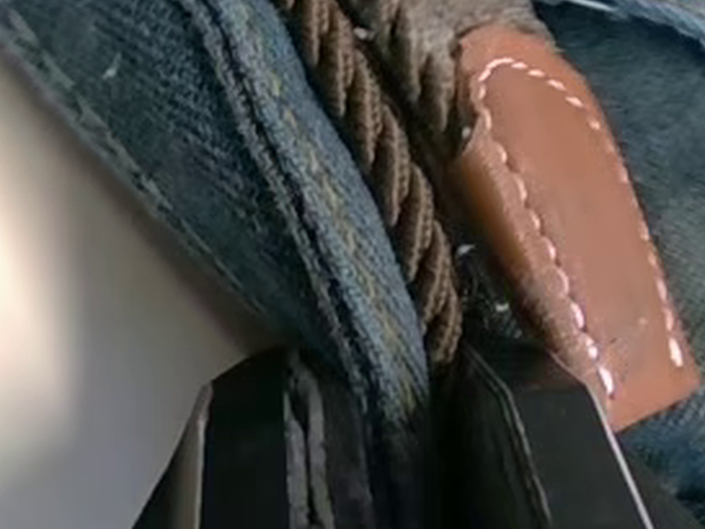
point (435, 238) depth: 89 mm
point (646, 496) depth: 70 mm
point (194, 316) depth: 100 mm
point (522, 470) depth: 70 mm
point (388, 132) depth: 87 mm
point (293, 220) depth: 83 mm
